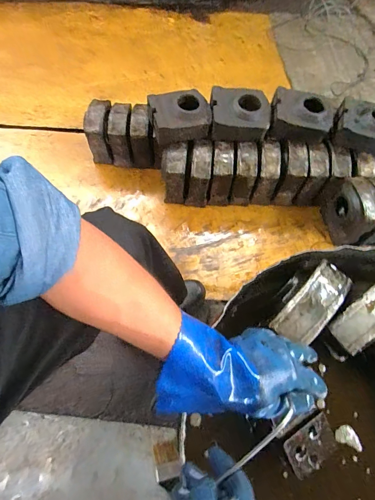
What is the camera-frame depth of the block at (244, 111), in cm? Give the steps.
Edge pixels: (211, 112), (271, 112)
True size across the line of sight ≈ 19.1 cm
Size in the image = 271 - 211 = 60 px
Focal length ≈ 300 px
Depth = focal length · true size / size in the image = 300 · 19.1 / 60 = 95.5 cm
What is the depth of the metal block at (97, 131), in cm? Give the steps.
Edge pixels: (96, 99), (98, 164)
True size across the line of sight ≈ 23.5 cm
Size in the image = √((98 - 96)² + (164 - 99)²) = 65 px
Depth = focal length · true size / size in the image = 300 · 23.5 / 65 = 108.5 cm
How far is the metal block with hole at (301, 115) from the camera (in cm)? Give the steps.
Edge pixels: (271, 111), (332, 124)
True size across the line of sight ≈ 20.2 cm
Size in the image = √((332 - 271)² + (124 - 111)²) = 62 px
Depth = focal length · true size / size in the image = 300 · 20.2 / 62 = 97.7 cm
